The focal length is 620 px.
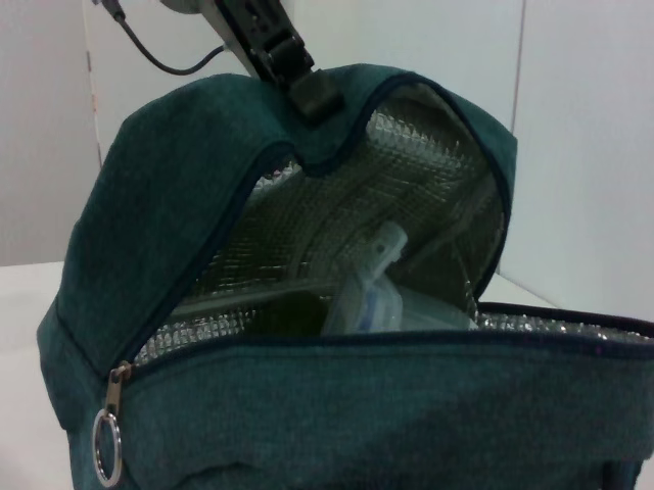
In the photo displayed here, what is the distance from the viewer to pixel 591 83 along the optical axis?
1.653 feet

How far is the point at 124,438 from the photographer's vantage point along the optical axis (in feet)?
0.770

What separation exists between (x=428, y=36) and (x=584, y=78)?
0.222m

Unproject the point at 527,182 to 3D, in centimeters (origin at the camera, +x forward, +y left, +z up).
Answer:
(59.0, -18.4, 6.1)

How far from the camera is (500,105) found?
603mm

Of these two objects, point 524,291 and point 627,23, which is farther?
point 524,291

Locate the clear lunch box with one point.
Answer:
(373, 291)

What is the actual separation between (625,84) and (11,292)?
0.574 m

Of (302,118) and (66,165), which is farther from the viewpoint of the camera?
(66,165)

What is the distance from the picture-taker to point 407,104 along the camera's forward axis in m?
0.260

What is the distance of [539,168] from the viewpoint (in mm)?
572

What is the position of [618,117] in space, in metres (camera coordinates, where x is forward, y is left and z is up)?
(0.488, -0.222, 0.101)

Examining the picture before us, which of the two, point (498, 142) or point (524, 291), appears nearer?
point (498, 142)

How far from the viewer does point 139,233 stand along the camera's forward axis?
0.234 metres

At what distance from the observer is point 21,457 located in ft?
1.228

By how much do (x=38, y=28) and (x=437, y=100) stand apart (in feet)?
3.663

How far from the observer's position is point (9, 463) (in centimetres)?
36.7

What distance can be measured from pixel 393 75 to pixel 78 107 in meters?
1.120
